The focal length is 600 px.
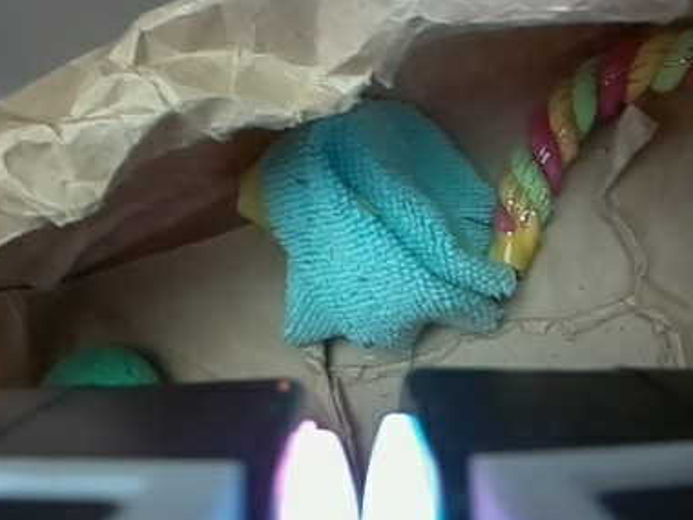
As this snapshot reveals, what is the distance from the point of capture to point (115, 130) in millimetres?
100

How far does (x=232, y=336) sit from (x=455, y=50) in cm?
12.2

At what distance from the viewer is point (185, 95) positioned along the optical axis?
0.327 feet

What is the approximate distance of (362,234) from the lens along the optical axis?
0.161 meters

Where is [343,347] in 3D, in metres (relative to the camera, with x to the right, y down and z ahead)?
(-0.001, 0.030, 0.209)

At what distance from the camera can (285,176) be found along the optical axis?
16.3 cm

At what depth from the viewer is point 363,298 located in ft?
0.559

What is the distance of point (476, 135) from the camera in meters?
0.201

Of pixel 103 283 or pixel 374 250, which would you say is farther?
pixel 103 283

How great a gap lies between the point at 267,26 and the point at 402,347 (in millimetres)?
120

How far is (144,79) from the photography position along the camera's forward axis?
0.330 feet

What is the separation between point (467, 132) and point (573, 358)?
0.081m

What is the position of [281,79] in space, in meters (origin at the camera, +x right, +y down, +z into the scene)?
(-0.012, -0.033, 0.107)

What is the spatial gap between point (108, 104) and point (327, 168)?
0.066m

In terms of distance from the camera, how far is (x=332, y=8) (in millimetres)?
101

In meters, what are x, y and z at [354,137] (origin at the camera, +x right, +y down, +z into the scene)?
(0.002, -0.032, 0.158)

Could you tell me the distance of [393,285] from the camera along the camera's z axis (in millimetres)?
166

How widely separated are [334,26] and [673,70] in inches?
4.94

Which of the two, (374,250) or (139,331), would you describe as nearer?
(374,250)

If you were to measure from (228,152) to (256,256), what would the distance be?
4.0cm
